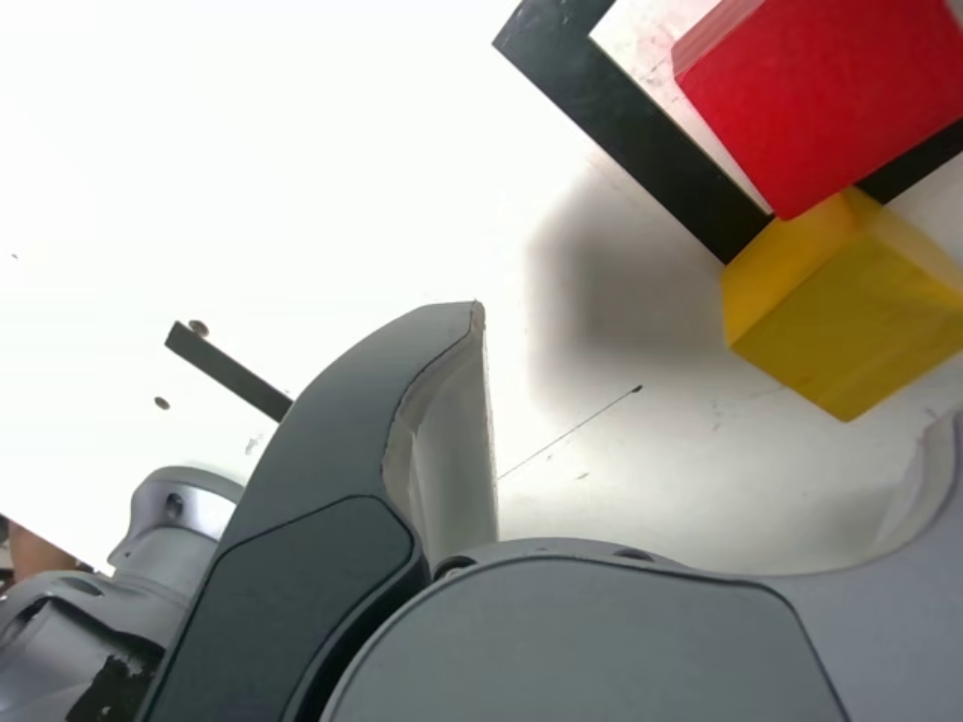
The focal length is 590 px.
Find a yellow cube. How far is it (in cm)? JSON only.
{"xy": [844, 301], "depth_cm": 13.4}
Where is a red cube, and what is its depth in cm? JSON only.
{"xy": [814, 89], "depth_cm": 11.0}
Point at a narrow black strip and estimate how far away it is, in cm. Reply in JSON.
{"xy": [182, 342], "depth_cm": 25.9}
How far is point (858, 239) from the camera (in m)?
0.125
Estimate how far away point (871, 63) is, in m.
0.105
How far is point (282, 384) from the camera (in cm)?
25.9
